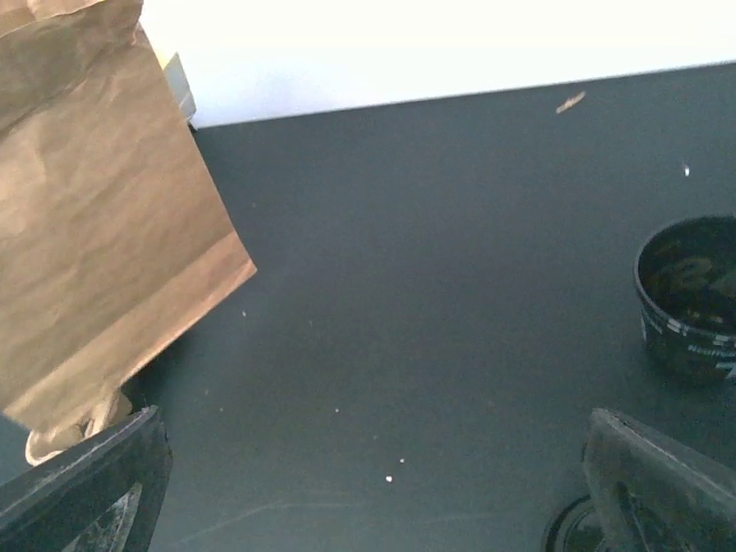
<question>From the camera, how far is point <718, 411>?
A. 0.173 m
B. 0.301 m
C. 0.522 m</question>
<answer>B</answer>
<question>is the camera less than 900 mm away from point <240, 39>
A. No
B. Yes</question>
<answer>B</answer>
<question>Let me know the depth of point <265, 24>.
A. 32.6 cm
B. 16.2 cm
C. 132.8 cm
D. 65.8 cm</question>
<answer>D</answer>
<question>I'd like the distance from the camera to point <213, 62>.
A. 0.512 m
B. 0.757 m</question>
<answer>B</answer>
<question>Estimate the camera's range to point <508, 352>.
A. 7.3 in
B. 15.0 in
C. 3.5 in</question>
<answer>B</answer>
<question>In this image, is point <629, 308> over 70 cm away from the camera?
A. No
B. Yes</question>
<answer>A</answer>
